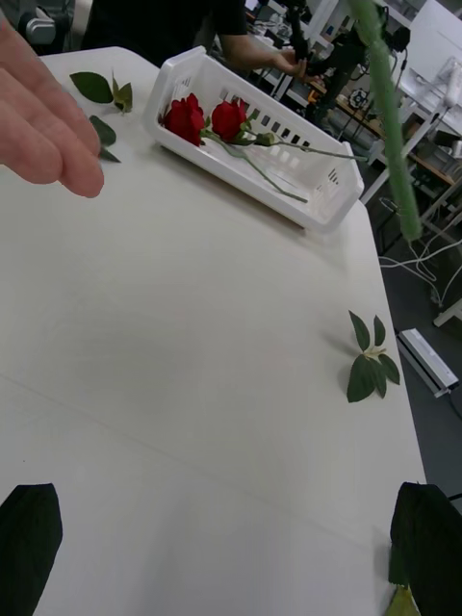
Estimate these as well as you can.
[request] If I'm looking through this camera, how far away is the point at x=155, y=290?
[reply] 15.7 in from the camera.
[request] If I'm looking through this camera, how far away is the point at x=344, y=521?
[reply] 12.7 in from the camera.
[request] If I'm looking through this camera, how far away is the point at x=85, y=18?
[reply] 44.5 in from the camera.
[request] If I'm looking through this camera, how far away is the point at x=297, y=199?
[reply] 29.2 in from the camera.
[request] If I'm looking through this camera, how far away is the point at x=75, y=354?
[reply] 11.9 in from the camera.
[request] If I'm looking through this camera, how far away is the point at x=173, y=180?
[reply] 22.7 in from the camera.
